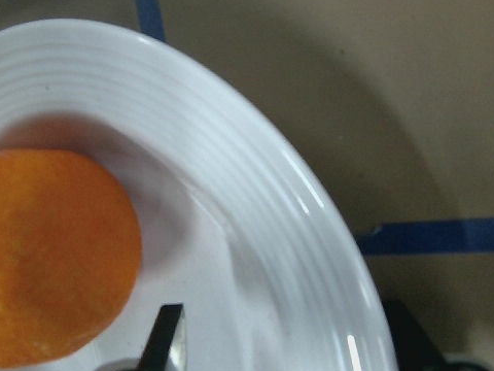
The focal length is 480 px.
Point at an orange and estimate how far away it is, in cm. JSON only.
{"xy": [29, 247], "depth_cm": 13.6}
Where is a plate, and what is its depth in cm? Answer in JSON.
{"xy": [248, 242], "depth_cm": 13.6}
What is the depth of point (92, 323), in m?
0.146
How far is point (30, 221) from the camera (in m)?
0.138
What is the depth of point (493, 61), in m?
0.124
